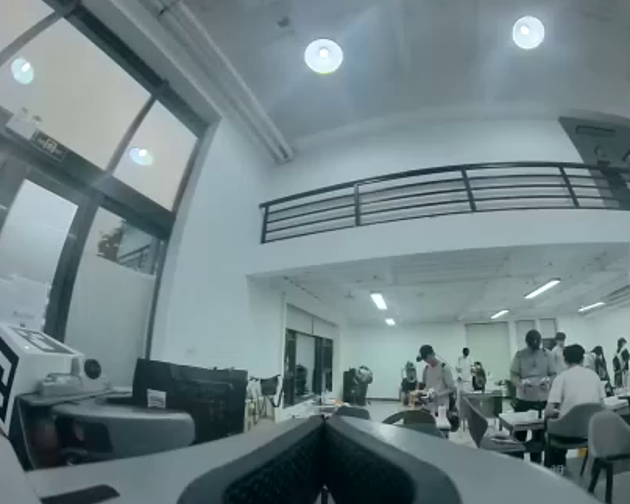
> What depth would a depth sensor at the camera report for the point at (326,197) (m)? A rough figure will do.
4.0 metres
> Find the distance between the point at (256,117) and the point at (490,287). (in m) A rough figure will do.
5.8 metres
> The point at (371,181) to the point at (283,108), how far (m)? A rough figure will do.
2.1 metres
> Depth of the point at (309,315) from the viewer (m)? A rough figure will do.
6.3 metres
